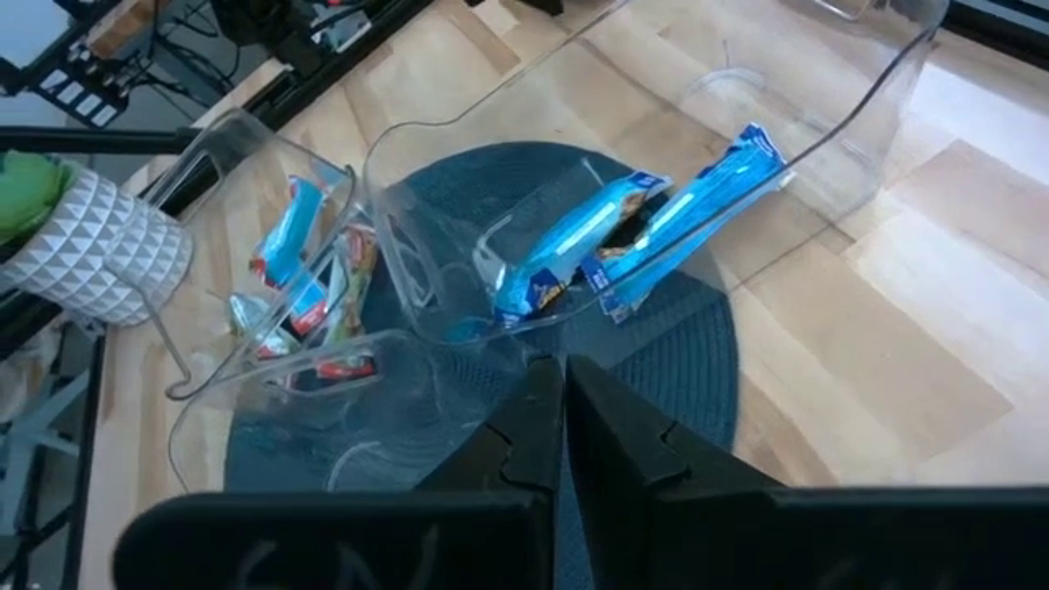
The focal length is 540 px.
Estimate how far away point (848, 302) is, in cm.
26.3
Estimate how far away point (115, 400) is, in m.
0.521
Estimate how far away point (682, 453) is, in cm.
6.7
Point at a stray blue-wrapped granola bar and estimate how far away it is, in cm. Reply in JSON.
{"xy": [748, 172], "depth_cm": 29.3}
